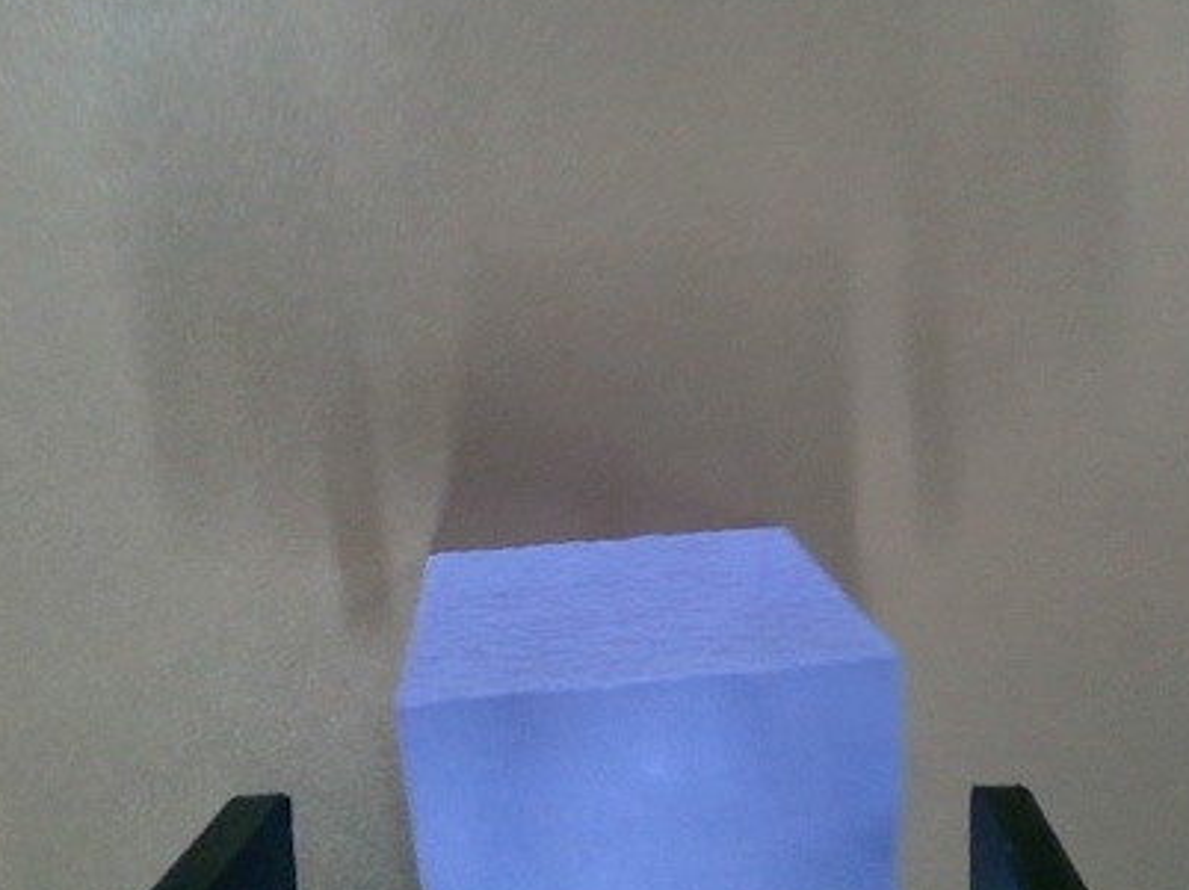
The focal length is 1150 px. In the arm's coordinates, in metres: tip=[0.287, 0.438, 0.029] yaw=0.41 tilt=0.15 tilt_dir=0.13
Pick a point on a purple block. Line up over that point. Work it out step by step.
Purple block: at (643, 820)
Spot straight below the gripper: (633, 808)
Error right in the image ~ -0.001 m
Error up in the image ~ 0.017 m
Image right, in the arm's axes = (cos(yaw), sin(yaw)) = (cos(0.41), sin(0.41)) = (0.917, 0.399)
Image up, in the arm's axes = (-sin(yaw), cos(yaw)) = (-0.399, 0.917)
Move = error right * image right + error up * image up = -0.001 * (0.917, 0.399) + 0.017 * (-0.399, 0.917) = (-0.008, 0.015) m
New position = tip + move = (0.287, 0.438) + (-0.008, 0.015) = (0.279, 0.453) m
Distance to move = sqrt((-0.008)**2 + 0.015**2) = 0.017 m
Already lined up (within 0.02 m)? 0.017 < 0.02, so yes
